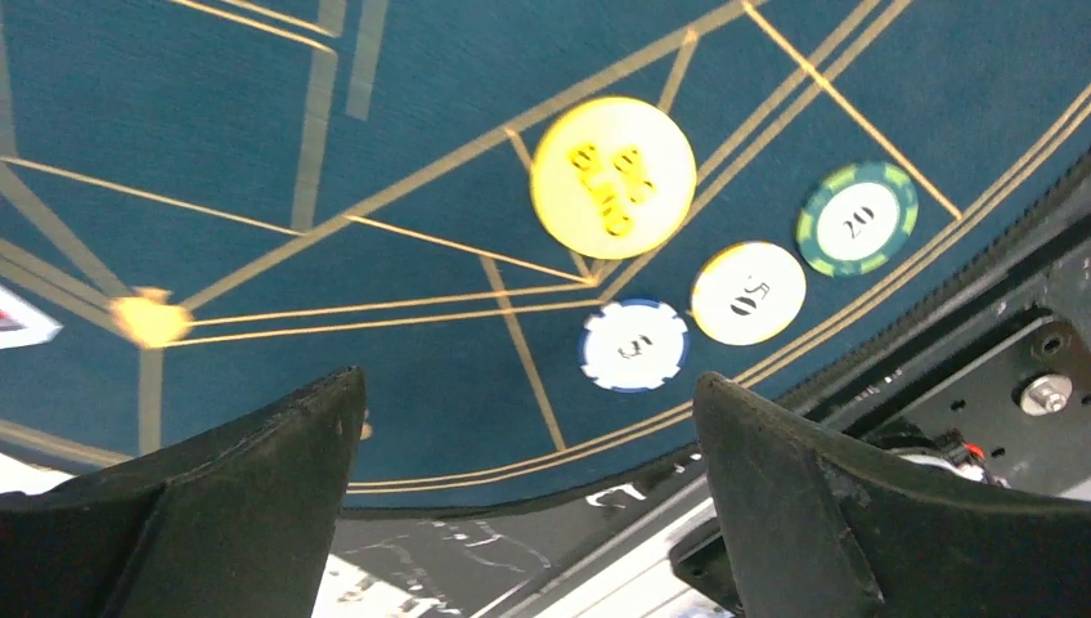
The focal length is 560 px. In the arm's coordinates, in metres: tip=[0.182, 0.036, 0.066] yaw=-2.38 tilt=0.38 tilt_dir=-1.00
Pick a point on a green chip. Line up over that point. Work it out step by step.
Green chip: pixel (857, 219)
Where the gripper would land: (517, 289)
Error right in the picture: about 0.116 m
Error up in the picture: about 0.026 m
Picture right, in the arm's axes = (cos(yaw), sin(yaw)) = (cos(-2.38), sin(-2.38)) = (-0.724, -0.690)
Picture up, in the arm's axes = (-sin(yaw), cos(yaw)) = (0.690, -0.724)
Move = error right * picture right + error up * picture up = 0.116 * (-0.724, -0.690) + 0.026 * (0.690, -0.724) = (-0.066, -0.099) m
Target = tip + move = (0.182, 0.036) + (-0.066, -0.099) = (0.116, -0.063) m
Length of the move = sqrt((-0.066)^2 + (-0.099)^2) = 0.119 m
Lined up before moving (within 0.02 m)? 0.119 >= 0.02, so no
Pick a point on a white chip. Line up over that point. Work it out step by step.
White chip: pixel (633, 344)
Where the gripper would land: (517, 289)
Error right in the picture: about 0.043 m
Error up in the picture: about -0.022 m
Picture right, in the arm's axes = (cos(yaw), sin(yaw)) = (cos(-2.38), sin(-2.38)) = (-0.724, -0.690)
Picture up, in the arm's axes = (-sin(yaw), cos(yaw)) = (0.690, -0.724)
Move = error right * picture right + error up * picture up = 0.043 * (-0.724, -0.690) + (-0.022) * (0.690, -0.724) = (-0.046, -0.014) m
Target = tip + move = (0.182, 0.036) + (-0.046, -0.014) = (0.136, 0.022) m
Length of the move = sqrt((-0.046)^2 + (-0.014)^2) = 0.048 m
Lined up before moving (within 0.02 m)? 0.048 >= 0.02, so no
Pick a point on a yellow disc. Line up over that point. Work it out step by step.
Yellow disc: pixel (614, 177)
Where the gripper would land: (517, 289)
Error right in the picture: about 0.031 m
Error up in the picture: about 0.041 m
Picture right, in the arm's axes = (cos(yaw), sin(yaw)) = (cos(-2.38), sin(-2.38)) = (-0.724, -0.690)
Picture up, in the arm's axes = (-sin(yaw), cos(yaw)) = (0.690, -0.724)
Move = error right * picture right + error up * picture up = 0.031 * (-0.724, -0.690) + 0.041 * (0.690, -0.724) = (0.006, -0.051) m
Target = tip + move = (0.182, 0.036) + (0.006, -0.051) = (0.188, -0.015) m
Length of the move = sqrt(0.006^2 + (-0.051)^2) = 0.051 m
Lined up before moving (within 0.02 m)? 0.051 >= 0.02, so no
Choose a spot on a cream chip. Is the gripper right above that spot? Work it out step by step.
Cream chip: pixel (748, 292)
Where the gripper would land: (517, 289)
Error right in the picture: about 0.083 m
Error up in the picture: about -0.002 m
Picture right, in the arm's axes = (cos(yaw), sin(yaw)) = (cos(-2.38), sin(-2.38)) = (-0.724, -0.690)
Picture up, in the arm's axes = (-sin(yaw), cos(yaw)) = (0.690, -0.724)
Move = error right * picture right + error up * picture up = 0.083 * (-0.724, -0.690) + (-0.002) * (0.690, -0.724) = (-0.061, -0.056) m
Target = tip + move = (0.182, 0.036) + (-0.061, -0.056) = (0.121, -0.020) m
Length of the move = sqrt((-0.061)^2 + (-0.056)^2) = 0.083 m
Lined up (within 0.02 m)? 0.083 >= 0.02, so no
